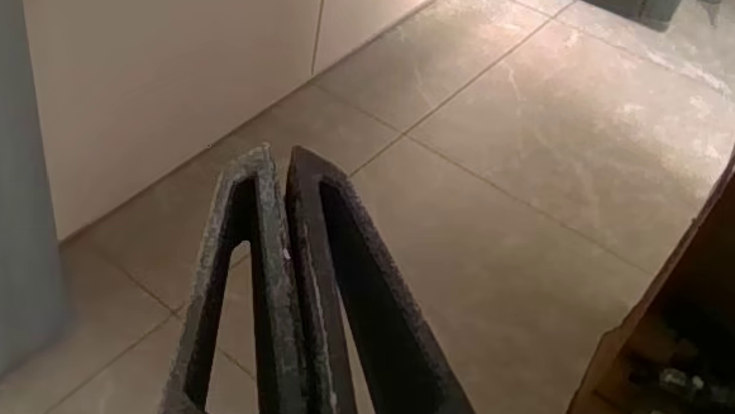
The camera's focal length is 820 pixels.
The distance from the camera to the tiled floor at [487, 172] comes out to 147 centimeters.
In the depth comparison of the surface at [135, 346] and the surface at [733, 67], the closer one is the surface at [135, 346].
In camera coordinates, the surface at [440, 19] has a depth of 176 centimeters.
From where the picture was taken, the surface at [524, 399] is about 117 centimeters away.
The distance from the camera to the surface at [410, 238] comes out to 134 centimeters.
The camera is separated from the surface at [567, 261] by 135 centimeters.
